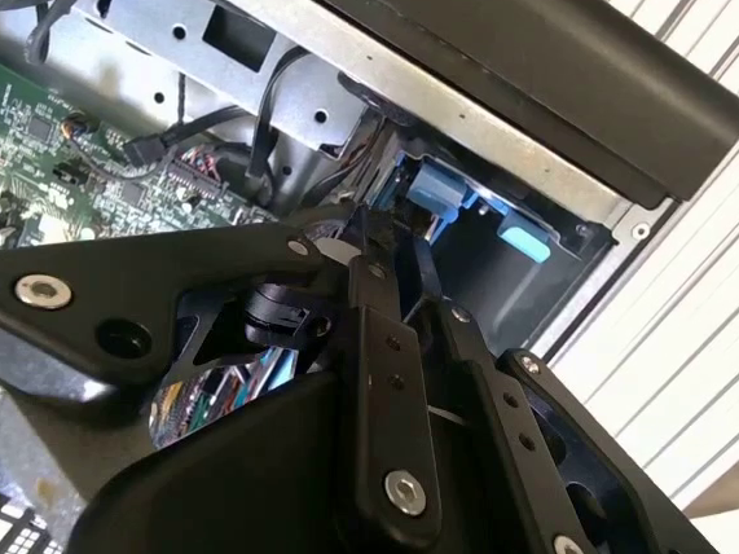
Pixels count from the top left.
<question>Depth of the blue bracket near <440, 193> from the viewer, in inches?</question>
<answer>6.1 inches</answer>
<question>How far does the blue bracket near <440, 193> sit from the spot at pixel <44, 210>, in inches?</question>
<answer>10.3 inches</answer>
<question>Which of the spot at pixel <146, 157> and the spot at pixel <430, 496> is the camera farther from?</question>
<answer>the spot at pixel <146, 157></answer>
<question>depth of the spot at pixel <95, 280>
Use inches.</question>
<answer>2.9 inches</answer>
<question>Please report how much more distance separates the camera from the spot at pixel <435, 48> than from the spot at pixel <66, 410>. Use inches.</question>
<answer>2.5 inches</answer>
